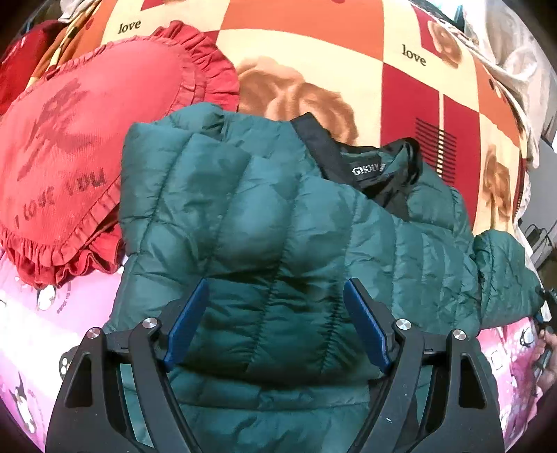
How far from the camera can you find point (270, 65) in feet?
0.782

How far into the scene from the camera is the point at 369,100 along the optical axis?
255 mm

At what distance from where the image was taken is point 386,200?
0.211 metres

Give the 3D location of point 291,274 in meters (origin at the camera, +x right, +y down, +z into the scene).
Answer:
(0.010, 0.029, 0.138)

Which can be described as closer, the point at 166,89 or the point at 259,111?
the point at 166,89

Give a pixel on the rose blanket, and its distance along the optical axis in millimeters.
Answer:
(313,52), 232 millimeters

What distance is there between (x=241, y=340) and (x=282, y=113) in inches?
10.23

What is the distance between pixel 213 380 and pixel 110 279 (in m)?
0.147

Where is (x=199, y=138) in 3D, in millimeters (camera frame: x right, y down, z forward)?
(-61, -72, 155)

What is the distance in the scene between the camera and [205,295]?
0.108 metres

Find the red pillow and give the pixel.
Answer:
[70,157]

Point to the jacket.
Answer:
(279,227)

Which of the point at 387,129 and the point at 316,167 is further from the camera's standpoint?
the point at 387,129

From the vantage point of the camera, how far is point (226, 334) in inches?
4.58

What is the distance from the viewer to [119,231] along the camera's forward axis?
0.585 feet

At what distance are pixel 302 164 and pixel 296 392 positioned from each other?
0.196 m

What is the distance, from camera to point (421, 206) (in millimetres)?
228

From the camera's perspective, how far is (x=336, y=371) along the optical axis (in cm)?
12.2

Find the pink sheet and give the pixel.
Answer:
(52, 331)

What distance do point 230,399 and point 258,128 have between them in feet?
0.745
